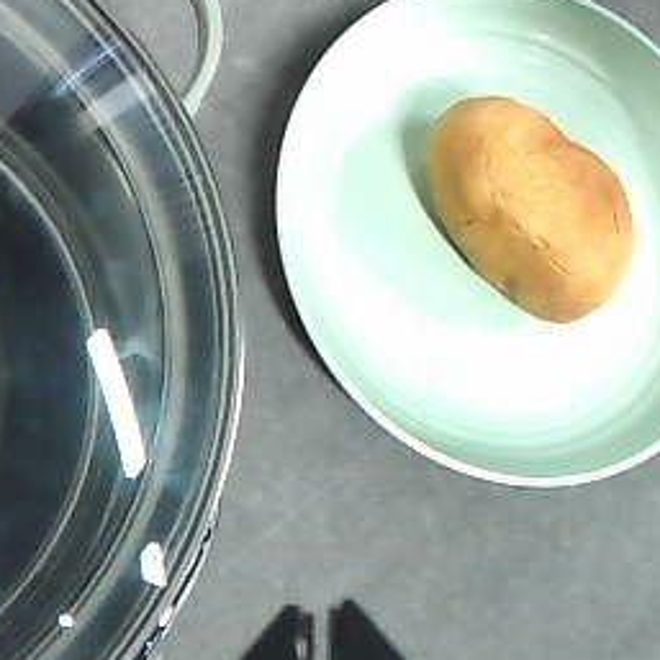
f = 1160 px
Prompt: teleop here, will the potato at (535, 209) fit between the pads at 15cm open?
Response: yes

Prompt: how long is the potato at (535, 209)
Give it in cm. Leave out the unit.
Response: 9

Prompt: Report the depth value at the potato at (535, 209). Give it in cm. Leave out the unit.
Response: 44

